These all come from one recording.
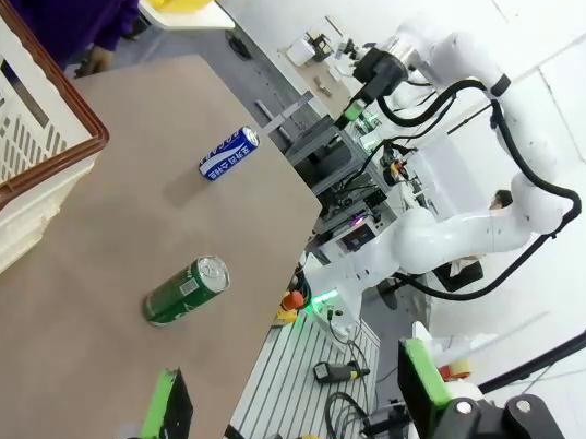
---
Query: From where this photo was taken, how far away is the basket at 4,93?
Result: ~32 cm
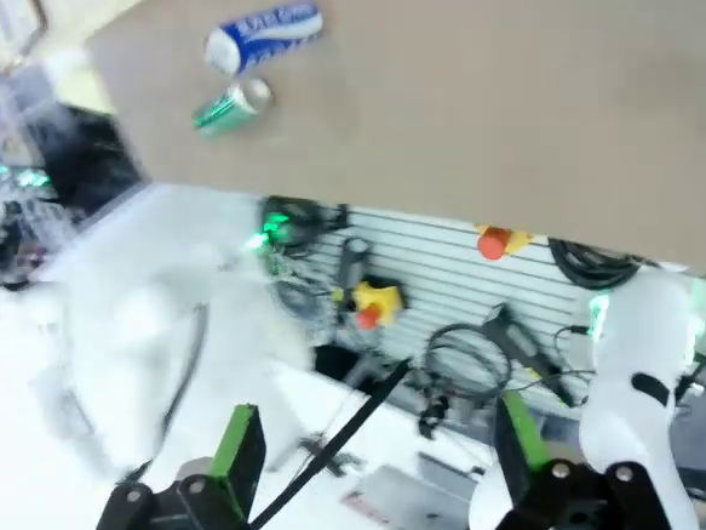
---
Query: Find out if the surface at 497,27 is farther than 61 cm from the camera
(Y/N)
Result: N
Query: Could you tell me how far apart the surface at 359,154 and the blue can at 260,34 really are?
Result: ~20 cm
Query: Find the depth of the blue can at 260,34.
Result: ~36 cm
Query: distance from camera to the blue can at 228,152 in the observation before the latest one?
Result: ~70 cm
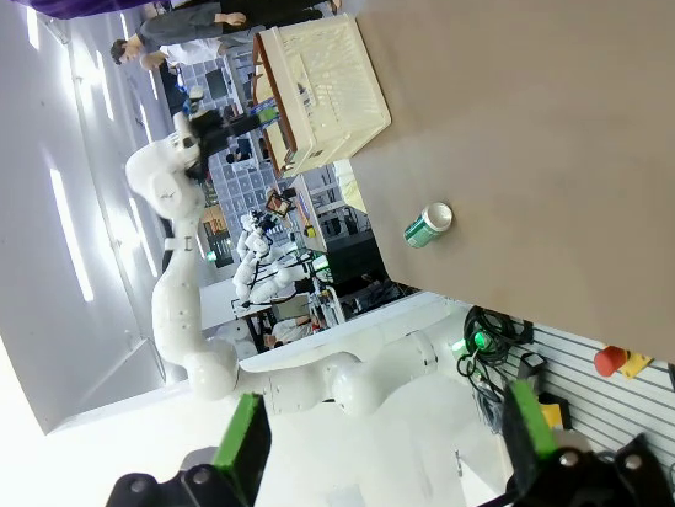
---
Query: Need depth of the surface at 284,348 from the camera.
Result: ~205 cm
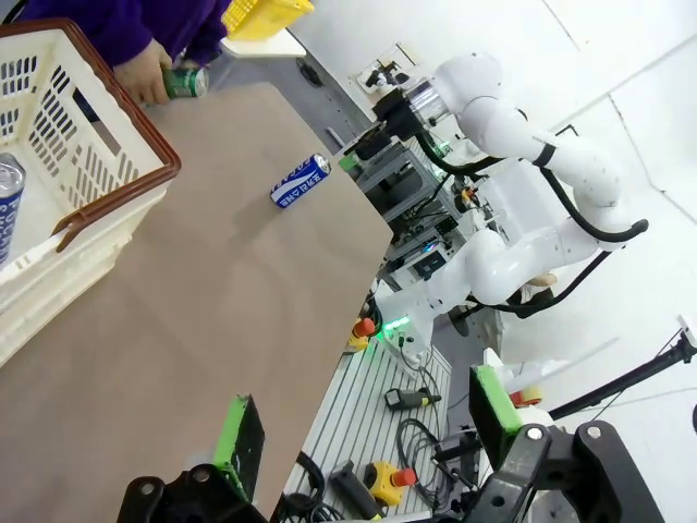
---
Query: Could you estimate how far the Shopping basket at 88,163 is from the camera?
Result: ~35 cm
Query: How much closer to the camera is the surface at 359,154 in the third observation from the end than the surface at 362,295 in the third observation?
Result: 293 cm
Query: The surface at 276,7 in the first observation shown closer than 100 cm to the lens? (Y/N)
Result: N
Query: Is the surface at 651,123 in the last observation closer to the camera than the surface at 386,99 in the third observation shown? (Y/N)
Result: N
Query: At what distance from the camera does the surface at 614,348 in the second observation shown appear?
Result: ~45 cm
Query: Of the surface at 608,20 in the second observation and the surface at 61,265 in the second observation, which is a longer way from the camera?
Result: The surface at 61,265 in the second observation
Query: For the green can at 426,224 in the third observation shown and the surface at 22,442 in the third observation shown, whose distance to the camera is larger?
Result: The surface at 22,442 in the third observation shown
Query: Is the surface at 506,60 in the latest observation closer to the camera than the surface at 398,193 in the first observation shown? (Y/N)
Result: N
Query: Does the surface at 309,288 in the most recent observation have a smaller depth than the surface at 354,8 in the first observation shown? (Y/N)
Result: Y
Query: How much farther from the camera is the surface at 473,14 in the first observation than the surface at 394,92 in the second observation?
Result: 253 cm
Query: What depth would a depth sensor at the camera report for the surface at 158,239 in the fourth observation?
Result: ~49 cm
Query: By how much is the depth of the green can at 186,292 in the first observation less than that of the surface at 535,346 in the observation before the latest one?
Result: 35 cm
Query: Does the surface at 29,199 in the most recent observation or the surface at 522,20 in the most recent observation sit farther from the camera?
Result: The surface at 522,20 in the most recent observation
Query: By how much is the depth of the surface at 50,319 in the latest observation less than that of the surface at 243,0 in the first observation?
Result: 295 cm
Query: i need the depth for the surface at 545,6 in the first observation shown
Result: ~273 cm
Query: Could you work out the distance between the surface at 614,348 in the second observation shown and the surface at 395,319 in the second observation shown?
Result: ~48 cm
